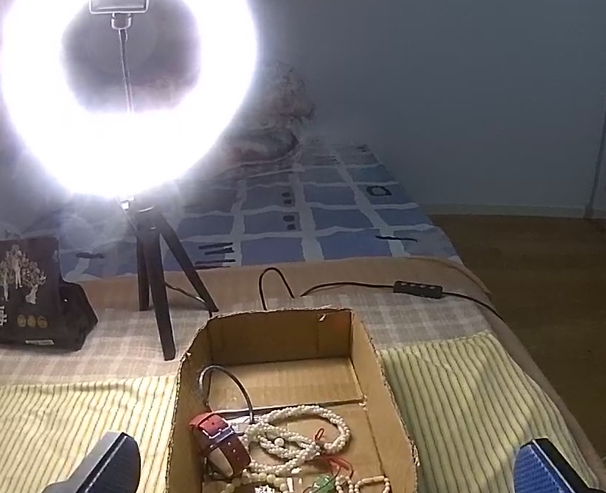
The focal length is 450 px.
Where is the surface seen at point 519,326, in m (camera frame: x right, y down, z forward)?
(0.601, 0.210, 1.144)

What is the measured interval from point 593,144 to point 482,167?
606mm

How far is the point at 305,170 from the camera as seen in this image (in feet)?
4.36

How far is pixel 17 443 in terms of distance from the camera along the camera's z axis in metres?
0.37

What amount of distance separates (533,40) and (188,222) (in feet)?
5.23

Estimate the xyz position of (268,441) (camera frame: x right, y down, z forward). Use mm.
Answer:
(-32, 172, 376)

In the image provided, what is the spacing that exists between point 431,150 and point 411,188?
18.6 centimetres

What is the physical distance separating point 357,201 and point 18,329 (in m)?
0.79

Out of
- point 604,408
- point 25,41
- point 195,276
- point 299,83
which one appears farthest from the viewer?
point 299,83

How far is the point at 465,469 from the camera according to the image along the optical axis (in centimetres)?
33.9

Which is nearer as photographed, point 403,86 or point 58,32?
point 58,32

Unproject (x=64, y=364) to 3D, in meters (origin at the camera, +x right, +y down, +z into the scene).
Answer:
(-0.302, 0.139, 0.498)

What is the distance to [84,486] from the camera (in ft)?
0.26

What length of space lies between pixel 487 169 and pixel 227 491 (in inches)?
72.10

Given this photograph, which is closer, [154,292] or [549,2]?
[154,292]

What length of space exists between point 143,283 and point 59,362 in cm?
15.9

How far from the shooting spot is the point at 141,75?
44.0cm

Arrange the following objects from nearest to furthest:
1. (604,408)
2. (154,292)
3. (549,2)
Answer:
1. (154,292)
2. (604,408)
3. (549,2)

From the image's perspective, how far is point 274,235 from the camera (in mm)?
888

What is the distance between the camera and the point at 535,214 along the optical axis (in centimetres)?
192.8

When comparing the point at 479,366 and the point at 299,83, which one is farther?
the point at 299,83

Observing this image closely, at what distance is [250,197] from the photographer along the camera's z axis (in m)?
1.12

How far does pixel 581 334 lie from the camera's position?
1.08 meters
